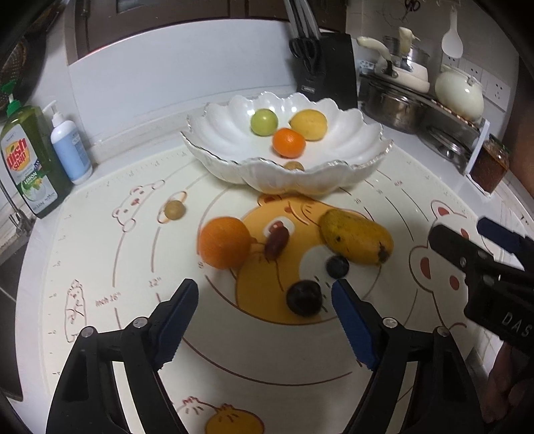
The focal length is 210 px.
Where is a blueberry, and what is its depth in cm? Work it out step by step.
Position in the image: (337, 265)
Endpoints: (326, 272), (348, 261)
Span in the image = √((348 - 326)² + (272 - 261)²) = 25 px
Real span ≈ 2.1 cm
Distance = focal length · real span / span in the image = 210 · 2.1 / 25 = 17.6 cm
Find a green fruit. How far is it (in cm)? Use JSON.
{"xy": [264, 122], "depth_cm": 31.0}
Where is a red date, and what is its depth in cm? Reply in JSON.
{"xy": [277, 241], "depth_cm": 18.2}
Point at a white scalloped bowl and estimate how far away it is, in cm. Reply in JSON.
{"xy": [230, 143], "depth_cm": 31.0}
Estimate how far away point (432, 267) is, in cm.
17.3
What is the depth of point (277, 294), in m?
0.16
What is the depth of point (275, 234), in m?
0.18
